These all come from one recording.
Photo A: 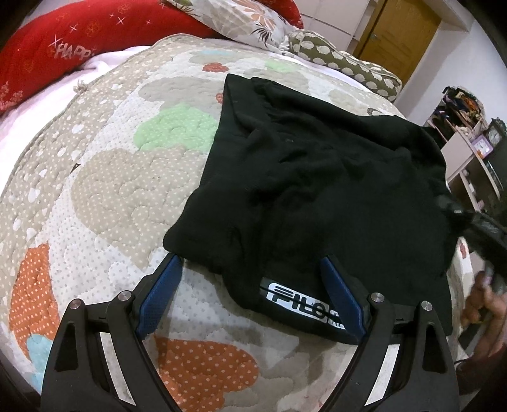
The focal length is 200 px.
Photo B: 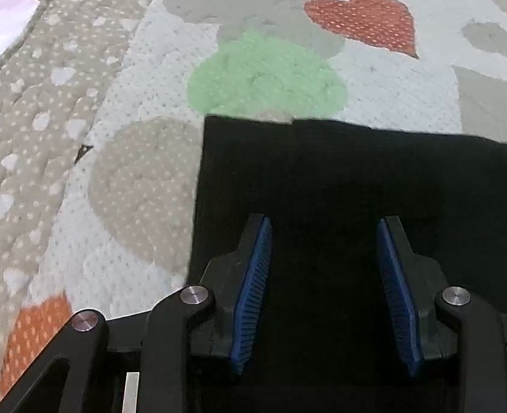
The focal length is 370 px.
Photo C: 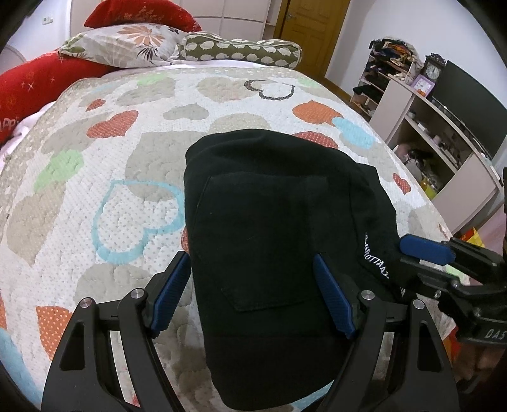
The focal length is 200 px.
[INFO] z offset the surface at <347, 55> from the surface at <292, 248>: 71.2 in
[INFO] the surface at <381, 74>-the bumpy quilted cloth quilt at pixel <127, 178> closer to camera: The bumpy quilted cloth quilt at pixel <127, 178>
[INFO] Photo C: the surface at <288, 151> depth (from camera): 5.4 in
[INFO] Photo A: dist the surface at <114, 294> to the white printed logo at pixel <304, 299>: 4.6 in
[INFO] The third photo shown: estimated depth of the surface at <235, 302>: 3.5 in
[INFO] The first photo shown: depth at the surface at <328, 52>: 16.6 in
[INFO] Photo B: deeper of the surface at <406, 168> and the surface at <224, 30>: The surface at <224, 30>
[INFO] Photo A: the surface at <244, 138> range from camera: 7.0 in
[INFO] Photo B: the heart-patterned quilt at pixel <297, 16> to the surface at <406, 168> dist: 6.0 in
